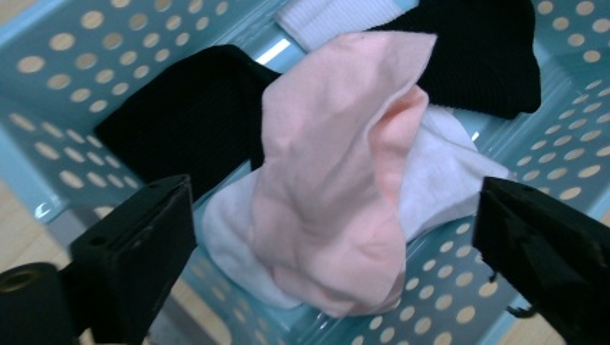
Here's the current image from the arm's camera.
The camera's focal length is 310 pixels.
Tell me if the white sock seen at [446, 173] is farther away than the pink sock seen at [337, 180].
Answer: yes
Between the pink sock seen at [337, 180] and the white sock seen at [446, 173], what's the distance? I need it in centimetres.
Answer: about 6.8 centimetres
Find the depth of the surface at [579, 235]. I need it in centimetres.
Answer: about 6.1 centimetres
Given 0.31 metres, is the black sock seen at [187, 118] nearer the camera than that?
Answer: yes
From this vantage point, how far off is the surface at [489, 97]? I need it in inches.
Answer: about 7.7 inches
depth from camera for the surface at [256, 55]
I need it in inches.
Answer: about 8.0 inches
